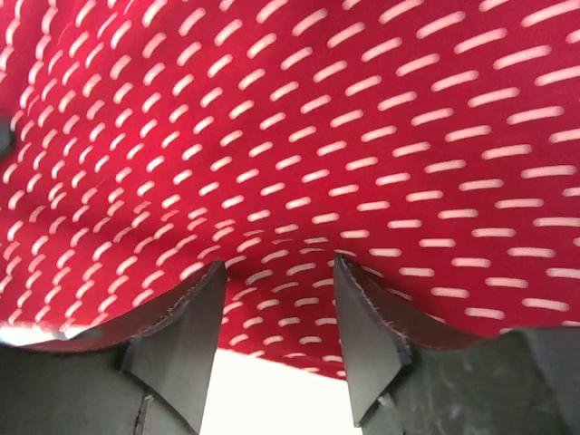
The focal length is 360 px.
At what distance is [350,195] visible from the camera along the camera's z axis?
12.9cm

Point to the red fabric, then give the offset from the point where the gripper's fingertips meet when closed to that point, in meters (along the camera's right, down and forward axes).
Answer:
[362, 136], offset (0.030, -0.048, -0.026)

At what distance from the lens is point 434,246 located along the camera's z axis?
12.1 cm

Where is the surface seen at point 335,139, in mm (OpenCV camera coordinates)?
(16, -29, 127)

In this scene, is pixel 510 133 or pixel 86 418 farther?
pixel 510 133

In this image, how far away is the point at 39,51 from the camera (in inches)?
6.62

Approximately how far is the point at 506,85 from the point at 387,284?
7.4 centimetres

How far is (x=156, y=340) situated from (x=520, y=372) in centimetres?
6.4

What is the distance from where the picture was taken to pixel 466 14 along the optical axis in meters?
0.105

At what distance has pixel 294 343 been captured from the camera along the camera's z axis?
15.1 cm

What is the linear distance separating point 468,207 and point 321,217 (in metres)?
0.050

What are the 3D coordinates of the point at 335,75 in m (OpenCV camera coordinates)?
(0.015, -0.050, 0.123)

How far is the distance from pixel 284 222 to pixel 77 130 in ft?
0.359

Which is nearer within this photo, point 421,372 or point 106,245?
point 421,372

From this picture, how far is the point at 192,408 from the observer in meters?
0.097

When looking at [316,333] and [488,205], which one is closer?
[488,205]

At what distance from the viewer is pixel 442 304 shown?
0.402 ft

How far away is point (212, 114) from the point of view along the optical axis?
5.56 inches
